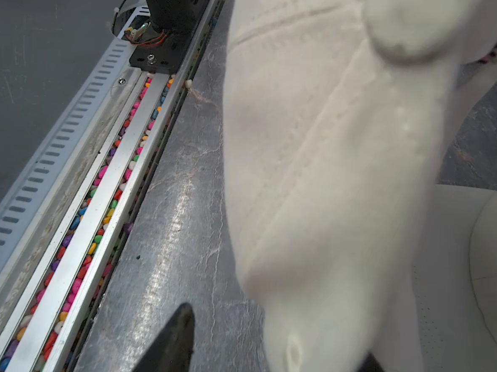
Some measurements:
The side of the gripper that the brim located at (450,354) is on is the right.
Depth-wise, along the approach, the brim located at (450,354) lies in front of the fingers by 3.0 inches.
